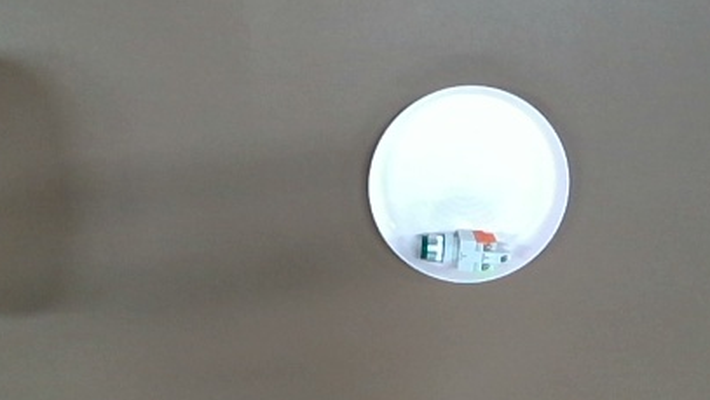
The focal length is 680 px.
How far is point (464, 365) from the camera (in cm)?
67.4
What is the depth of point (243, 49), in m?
0.622
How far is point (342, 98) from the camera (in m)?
0.629
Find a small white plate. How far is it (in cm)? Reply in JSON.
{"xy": [470, 159], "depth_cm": 63.3}
